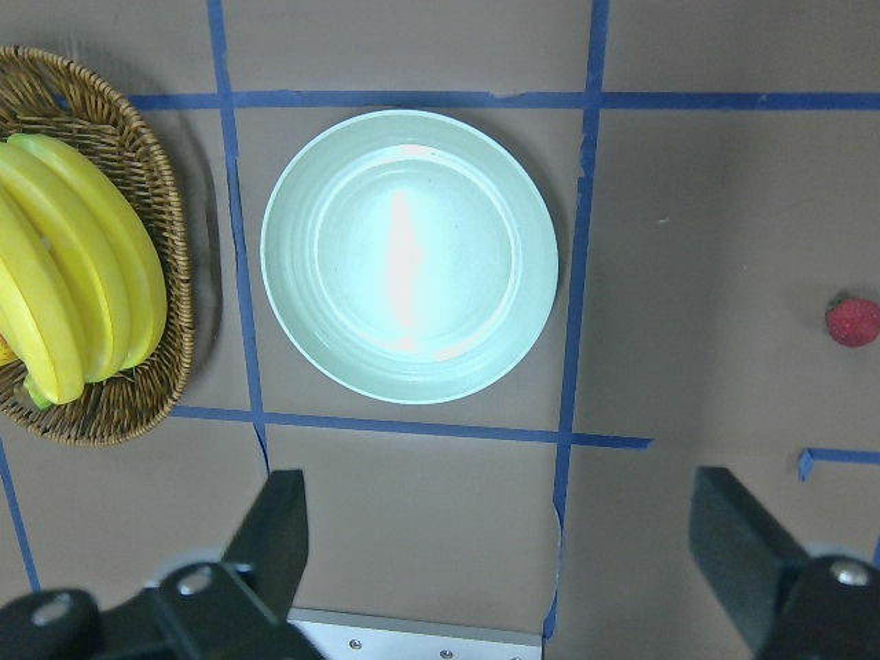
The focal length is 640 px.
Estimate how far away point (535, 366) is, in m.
0.459
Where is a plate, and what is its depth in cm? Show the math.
Location: (410, 257)
Edges: (261, 257), (557, 257)
Span in pixels = 557 - 261 = 296 px
Real span ≈ 19.6 cm
Depth = focal length × real span / span in pixels = 640 × 19.6 / 296 = 42.4 cm
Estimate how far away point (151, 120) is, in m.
0.435
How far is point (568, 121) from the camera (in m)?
0.400
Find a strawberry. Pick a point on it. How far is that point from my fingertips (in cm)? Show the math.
Where the fingertips would meet: at (496, 484), depth ≈ 15.9 cm
Strawberry: at (850, 316), depth ≈ 39.7 cm
Forward = object depth - fingertip depth = 39.7 - 15.9 = 23.8 cm
Right of the fingertips ≈ 23.6 cm
Down from the fingertips ≈ -4.6 cm
Straight-line distance = √(forward² + right² + down²) = √(23.8² + 23.6² + (-4.6)²) = 33.8 cm
